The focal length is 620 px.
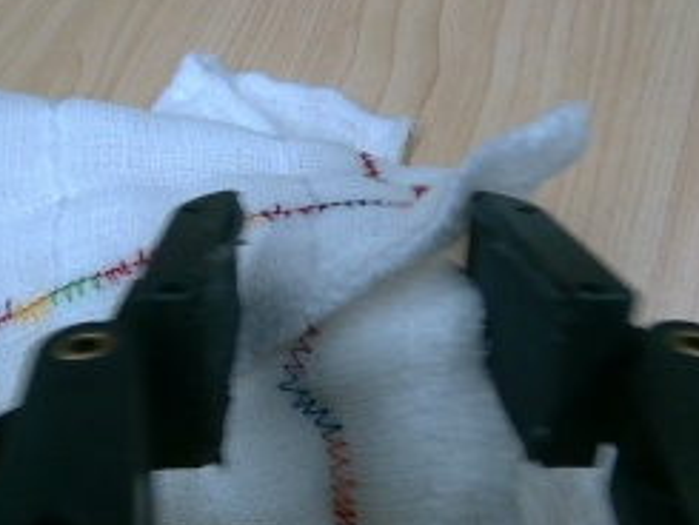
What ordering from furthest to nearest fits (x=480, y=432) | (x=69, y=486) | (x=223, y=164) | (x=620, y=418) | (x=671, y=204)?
(x=671, y=204) > (x=223, y=164) > (x=480, y=432) > (x=620, y=418) > (x=69, y=486)

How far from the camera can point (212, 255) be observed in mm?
88

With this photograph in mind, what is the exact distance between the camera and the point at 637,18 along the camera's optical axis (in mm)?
192

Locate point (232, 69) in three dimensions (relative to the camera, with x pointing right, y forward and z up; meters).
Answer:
(-0.039, 0.199, 0.063)

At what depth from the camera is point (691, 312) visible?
0.149 metres

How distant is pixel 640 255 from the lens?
15.7 centimetres

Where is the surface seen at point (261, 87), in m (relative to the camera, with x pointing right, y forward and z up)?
(-0.028, 0.189, 0.054)

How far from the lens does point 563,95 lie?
18.2 centimetres

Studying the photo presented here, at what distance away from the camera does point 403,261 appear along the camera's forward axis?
0.363 feet

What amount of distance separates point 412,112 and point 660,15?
81 millimetres

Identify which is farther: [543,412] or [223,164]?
[223,164]

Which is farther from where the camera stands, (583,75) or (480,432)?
(583,75)

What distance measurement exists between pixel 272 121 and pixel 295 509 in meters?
0.115

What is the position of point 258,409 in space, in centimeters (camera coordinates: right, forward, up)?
(-1.6, 10.4, -2.5)

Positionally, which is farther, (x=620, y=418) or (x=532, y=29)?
(x=532, y=29)

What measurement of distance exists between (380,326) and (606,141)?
0.343 ft

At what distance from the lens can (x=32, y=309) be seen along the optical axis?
11.6 centimetres

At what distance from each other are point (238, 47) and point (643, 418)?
17.8 cm

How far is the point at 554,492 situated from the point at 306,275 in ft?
0.204

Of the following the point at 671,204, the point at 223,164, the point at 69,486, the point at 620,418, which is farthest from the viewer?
the point at 671,204

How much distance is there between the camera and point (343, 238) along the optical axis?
0.368 ft

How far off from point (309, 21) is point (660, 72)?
10.9 centimetres

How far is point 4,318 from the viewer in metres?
0.118
